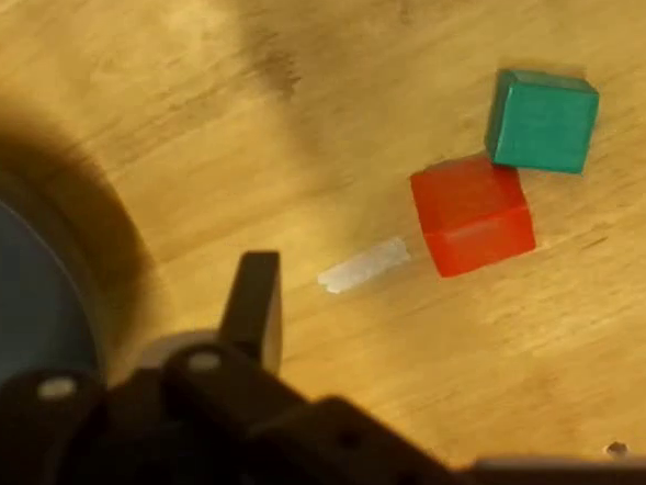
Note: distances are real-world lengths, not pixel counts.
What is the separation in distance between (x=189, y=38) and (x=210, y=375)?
236mm

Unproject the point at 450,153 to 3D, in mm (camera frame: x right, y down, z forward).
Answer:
(53, -37, 333)

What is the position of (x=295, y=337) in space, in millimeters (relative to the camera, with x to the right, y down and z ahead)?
(-12, 44, 375)

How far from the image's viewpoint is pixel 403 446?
9.1 cm

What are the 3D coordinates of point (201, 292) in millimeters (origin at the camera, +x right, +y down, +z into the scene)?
(-55, 22, 367)

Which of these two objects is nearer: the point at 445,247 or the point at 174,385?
the point at 174,385

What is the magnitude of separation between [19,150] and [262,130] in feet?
0.34

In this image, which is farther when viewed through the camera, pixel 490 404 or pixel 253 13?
pixel 490 404

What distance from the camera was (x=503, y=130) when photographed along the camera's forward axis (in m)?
0.30

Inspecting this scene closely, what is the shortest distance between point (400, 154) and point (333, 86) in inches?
1.57

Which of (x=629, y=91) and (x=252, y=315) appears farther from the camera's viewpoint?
(x=629, y=91)

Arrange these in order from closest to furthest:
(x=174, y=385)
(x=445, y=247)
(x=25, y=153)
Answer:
(x=174, y=385) < (x=445, y=247) < (x=25, y=153)

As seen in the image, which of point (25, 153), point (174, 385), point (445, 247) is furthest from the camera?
point (25, 153)

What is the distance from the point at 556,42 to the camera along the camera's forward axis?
0.31 meters

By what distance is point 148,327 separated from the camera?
0.38 metres

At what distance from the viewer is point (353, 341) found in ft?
1.23

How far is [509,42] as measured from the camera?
0.31 m

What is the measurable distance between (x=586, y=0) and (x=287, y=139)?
0.13m

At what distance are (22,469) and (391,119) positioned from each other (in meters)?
0.26

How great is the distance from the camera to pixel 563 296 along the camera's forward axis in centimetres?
35.6

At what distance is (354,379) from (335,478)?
0.985 feet

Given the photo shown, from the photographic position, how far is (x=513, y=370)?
0.37 metres

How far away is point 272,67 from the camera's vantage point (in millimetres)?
324
